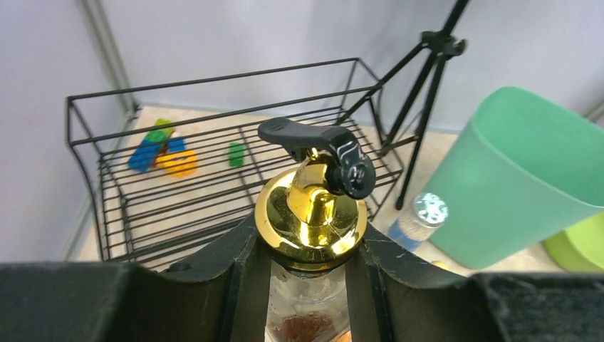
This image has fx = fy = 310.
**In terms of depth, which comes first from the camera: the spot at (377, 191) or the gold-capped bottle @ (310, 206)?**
Depth-wise, of the spot at (377, 191) and the gold-capped bottle @ (310, 206), the nearer is the gold-capped bottle @ (310, 206).

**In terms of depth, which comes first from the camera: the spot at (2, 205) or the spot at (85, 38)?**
Depth-wise, of the spot at (2, 205) and the spot at (85, 38), the nearer is the spot at (2, 205).

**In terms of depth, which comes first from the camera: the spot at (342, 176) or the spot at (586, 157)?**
Depth-wise, of the spot at (342, 176) and the spot at (586, 157), the nearer is the spot at (342, 176).

